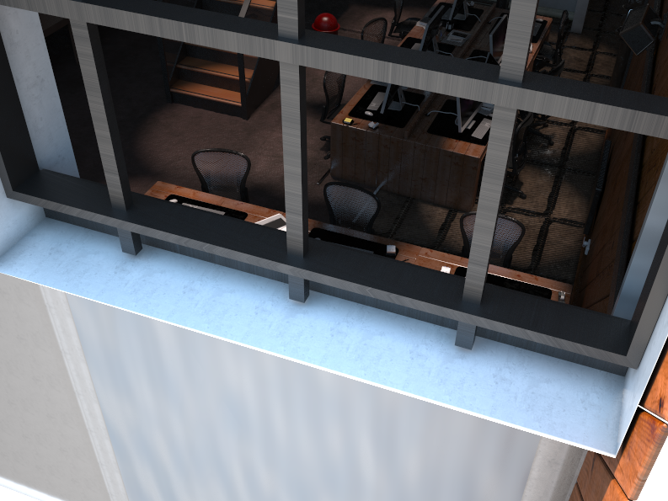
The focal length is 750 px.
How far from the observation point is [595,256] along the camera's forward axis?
610 centimetres

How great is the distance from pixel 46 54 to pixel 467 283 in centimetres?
182

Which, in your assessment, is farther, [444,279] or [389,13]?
[389,13]

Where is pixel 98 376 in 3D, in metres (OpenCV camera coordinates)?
(-1.31, 0.71, 4.25)

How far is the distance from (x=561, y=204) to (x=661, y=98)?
696 cm

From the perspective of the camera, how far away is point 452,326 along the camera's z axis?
2.65m

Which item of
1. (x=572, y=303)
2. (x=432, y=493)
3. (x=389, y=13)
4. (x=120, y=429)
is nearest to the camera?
(x=432, y=493)

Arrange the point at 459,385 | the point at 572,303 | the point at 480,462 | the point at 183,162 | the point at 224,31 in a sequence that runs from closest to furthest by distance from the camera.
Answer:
1. the point at 224,31
2. the point at 459,385
3. the point at 480,462
4. the point at 572,303
5. the point at 183,162

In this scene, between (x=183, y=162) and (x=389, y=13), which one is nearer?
(x=183, y=162)

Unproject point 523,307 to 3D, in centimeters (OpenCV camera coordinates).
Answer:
(61, 19, 240)

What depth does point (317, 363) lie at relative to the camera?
8.31ft

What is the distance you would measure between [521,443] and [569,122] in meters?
7.57

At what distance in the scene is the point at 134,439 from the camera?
4543 millimetres

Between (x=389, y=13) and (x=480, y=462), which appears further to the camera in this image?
(x=389, y=13)

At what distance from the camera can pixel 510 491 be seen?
350cm

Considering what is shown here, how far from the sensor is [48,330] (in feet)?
13.6

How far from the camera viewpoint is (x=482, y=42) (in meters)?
10.1

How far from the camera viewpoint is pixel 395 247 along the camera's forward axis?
6770mm

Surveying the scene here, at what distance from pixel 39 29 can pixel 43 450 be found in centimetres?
325

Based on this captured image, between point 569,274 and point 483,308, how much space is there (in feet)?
18.3

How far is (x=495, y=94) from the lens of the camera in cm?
191

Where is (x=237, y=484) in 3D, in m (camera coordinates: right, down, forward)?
(-0.57, 1.38, 4.42)

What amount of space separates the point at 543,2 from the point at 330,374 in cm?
1102
